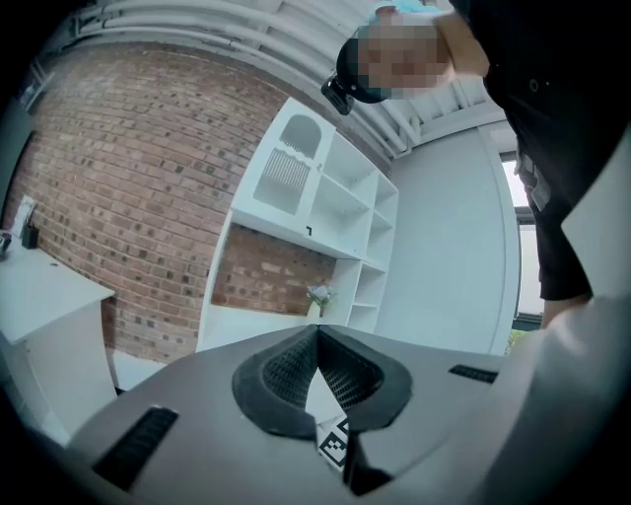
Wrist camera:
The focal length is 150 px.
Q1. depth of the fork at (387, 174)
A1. no fork visible

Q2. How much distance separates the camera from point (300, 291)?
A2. 94.6 cm

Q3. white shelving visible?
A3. yep

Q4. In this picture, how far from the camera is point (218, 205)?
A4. 68.6 cm

